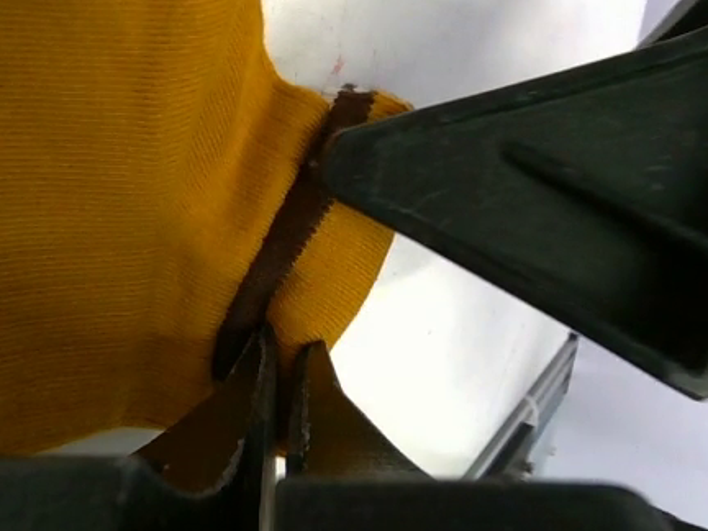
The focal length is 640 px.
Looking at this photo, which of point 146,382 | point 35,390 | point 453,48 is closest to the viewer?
point 35,390

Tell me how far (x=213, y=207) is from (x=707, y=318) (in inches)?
3.83

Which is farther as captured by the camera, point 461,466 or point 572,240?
point 461,466

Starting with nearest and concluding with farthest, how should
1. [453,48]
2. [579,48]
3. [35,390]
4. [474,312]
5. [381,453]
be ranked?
[381,453]
[35,390]
[453,48]
[474,312]
[579,48]

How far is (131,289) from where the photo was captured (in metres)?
0.119

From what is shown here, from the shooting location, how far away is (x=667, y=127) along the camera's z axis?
0.401 feet

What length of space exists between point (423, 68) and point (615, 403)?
0.598 metres

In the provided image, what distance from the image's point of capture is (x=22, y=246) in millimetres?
98

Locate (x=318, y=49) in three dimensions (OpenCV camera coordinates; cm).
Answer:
(-0.9, -5.5, 16.3)

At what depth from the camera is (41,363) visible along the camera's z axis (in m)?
0.107

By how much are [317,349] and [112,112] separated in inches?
2.34

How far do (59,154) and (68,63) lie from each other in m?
0.014

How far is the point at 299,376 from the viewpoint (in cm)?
11.4

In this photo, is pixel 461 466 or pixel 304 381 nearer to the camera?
pixel 304 381

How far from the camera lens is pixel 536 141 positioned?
12.3cm

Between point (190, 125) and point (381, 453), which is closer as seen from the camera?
point (381, 453)

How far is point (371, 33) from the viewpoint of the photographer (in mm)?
184

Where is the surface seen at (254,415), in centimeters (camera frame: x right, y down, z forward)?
(-1.5, 2.2, 9.4)

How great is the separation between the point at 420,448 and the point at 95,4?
0.277 m

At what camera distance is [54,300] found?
10.5 cm

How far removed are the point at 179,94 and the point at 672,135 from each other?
0.092 m

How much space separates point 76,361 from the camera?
11.3cm

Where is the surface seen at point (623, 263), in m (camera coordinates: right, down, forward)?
(0.051, 0.000, 0.125)
